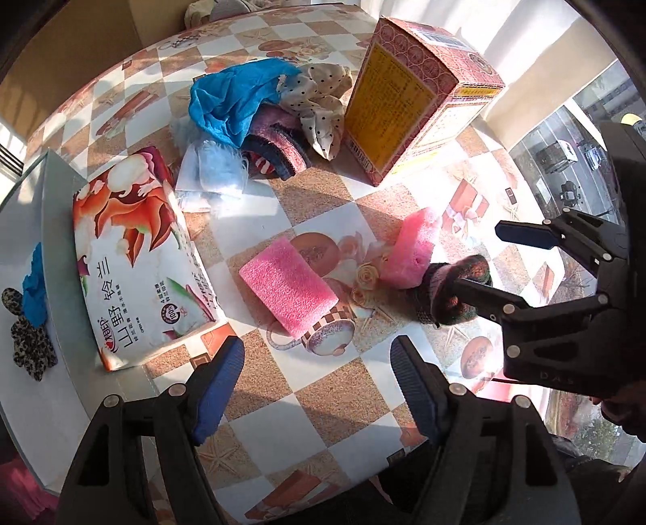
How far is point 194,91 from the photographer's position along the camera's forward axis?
0.139m

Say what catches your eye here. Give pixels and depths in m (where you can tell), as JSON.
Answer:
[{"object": "white bin", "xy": [61, 226]}, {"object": "tissue pack", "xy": [133, 267], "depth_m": 0.129}, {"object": "polka-dot scrunchie", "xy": [319, 105], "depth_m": 0.189}, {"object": "blue cloth", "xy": [34, 291]}]

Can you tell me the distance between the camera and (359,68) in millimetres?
267

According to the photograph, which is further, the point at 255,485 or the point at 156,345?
the point at 255,485

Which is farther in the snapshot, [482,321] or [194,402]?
[482,321]

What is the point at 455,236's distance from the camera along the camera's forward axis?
0.243 metres

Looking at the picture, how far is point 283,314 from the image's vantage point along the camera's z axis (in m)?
0.182

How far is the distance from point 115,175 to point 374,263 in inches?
9.35

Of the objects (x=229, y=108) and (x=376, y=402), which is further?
(x=376, y=402)

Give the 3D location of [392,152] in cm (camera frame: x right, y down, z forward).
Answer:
(6.3, -10.3, 18.2)

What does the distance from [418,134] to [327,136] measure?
0.080 meters

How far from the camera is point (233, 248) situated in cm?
20.6

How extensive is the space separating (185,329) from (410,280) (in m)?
0.166

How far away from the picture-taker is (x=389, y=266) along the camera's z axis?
0.692ft

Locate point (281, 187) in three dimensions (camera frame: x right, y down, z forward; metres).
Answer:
(-0.033, -0.083, 0.222)

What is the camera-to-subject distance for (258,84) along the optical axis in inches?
5.66

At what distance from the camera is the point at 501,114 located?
0.838 ft

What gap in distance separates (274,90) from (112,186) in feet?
0.494
